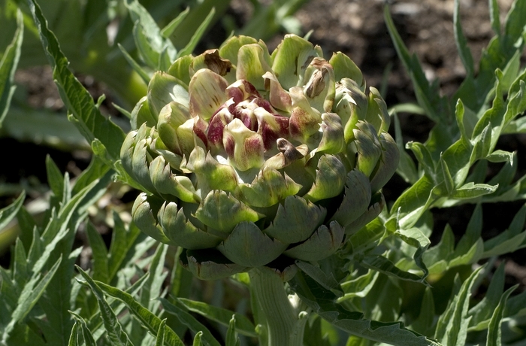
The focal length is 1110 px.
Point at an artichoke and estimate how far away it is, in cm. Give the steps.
Location: (258, 156)
Opposite edges: (134, 179), (386, 132)
Apparent size = √((386 - 134)² + (179 - 132)²) = 256 px
True size ≈ 10.2 cm
Distance = focal length · true size / apparent size = 1110 · 10.2 / 256 = 44.2 cm
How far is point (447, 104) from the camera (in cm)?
59.0
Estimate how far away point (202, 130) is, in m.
0.45
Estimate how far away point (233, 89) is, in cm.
45.8
